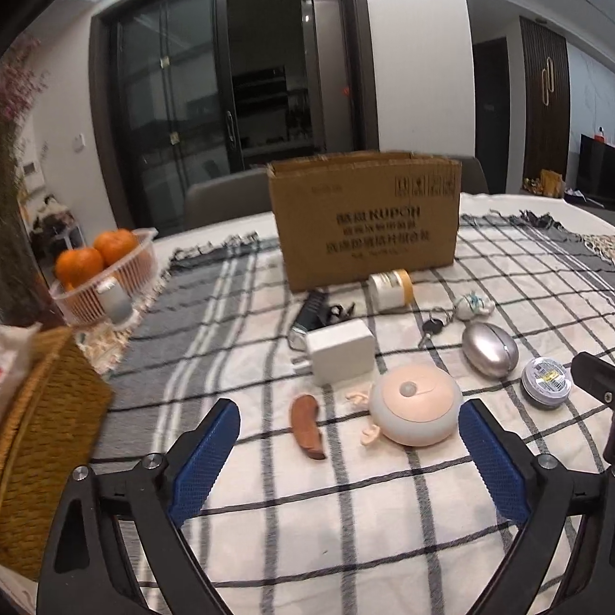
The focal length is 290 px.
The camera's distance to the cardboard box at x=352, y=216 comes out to 31 centimetres.
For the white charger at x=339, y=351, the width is 5 centimetres.
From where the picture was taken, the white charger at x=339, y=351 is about 23 centimetres away.
